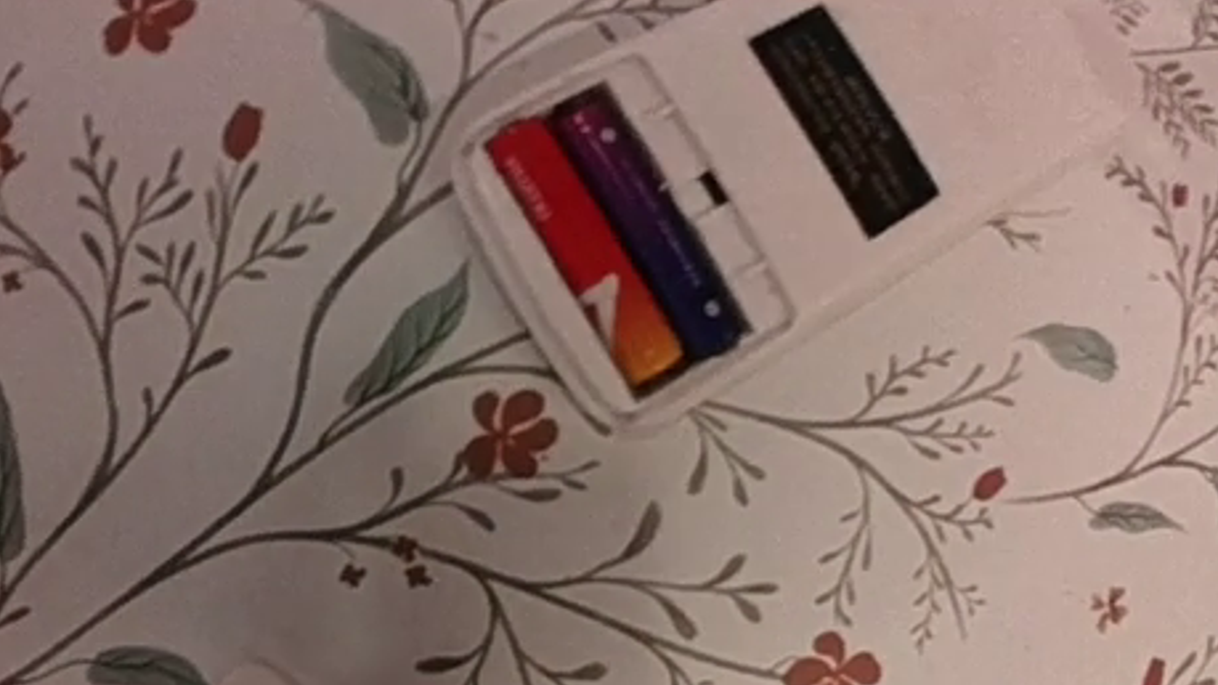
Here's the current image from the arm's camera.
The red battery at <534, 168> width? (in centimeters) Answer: 1.0 centimeters.
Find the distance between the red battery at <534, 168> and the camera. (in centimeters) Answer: 12.9 centimeters.
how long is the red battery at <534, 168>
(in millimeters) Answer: 44 millimeters.
